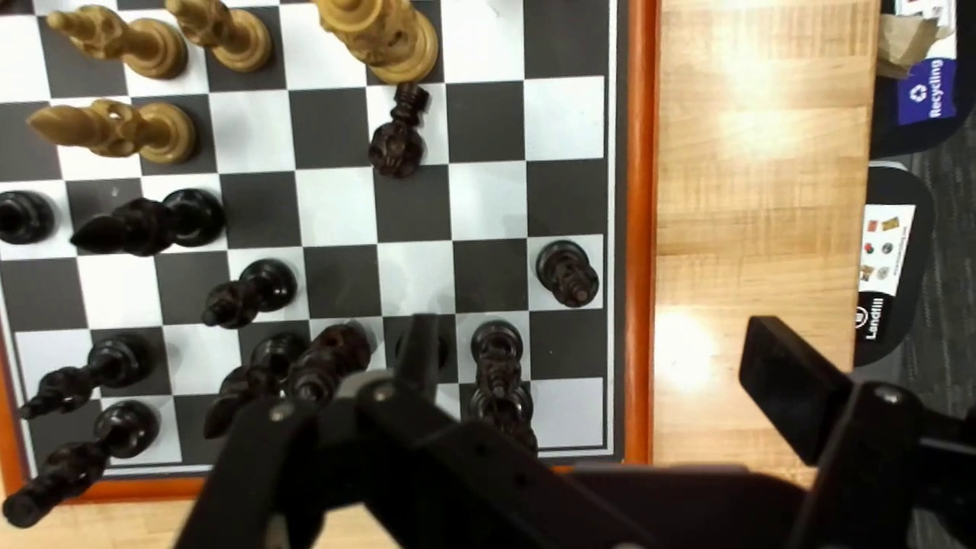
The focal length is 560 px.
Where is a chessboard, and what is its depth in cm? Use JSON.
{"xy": [398, 248], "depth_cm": 29.5}
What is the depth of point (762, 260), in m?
0.31
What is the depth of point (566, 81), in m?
0.28
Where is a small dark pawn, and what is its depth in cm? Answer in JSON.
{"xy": [398, 143], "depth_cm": 26.3}
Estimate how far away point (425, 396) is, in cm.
12.3
